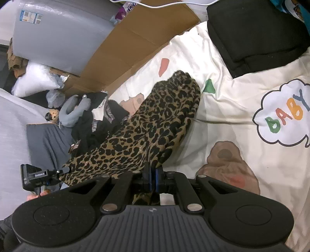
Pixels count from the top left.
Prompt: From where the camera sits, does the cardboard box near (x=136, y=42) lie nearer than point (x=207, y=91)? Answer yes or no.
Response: No.

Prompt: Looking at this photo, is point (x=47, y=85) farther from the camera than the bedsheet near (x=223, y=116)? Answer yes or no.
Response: Yes.

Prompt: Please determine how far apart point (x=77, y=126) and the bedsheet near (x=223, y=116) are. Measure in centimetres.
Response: 89.9cm.

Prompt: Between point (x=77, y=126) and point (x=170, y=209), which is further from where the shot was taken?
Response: Point (x=77, y=126).

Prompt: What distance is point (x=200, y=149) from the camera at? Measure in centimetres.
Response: 35.1cm.

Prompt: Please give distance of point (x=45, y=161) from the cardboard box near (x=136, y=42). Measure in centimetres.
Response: 98.1cm.

